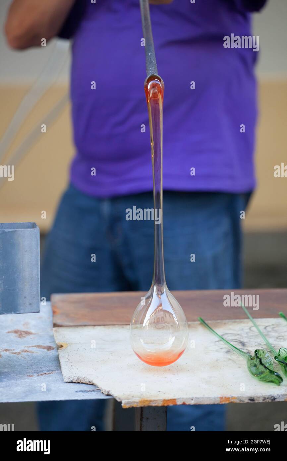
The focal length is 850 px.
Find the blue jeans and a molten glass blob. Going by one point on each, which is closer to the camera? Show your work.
Blue jeans: at (136, 267), depth ~ 201.4 cm
Molten glass blob: at (157, 303), depth ~ 133.3 cm
Comparison: 133.3 < 201.4
Answer: molten glass blob
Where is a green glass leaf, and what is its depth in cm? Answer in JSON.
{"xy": [254, 361], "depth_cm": 132.0}
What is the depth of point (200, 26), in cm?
195.1
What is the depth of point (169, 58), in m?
1.95
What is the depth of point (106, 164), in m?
2.04
